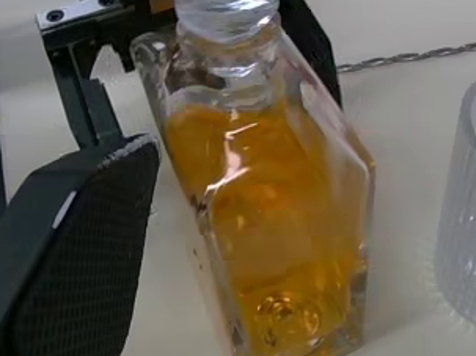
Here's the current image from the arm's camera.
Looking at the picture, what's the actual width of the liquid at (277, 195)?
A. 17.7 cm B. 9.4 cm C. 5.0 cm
C

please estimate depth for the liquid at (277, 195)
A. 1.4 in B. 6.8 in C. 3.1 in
B

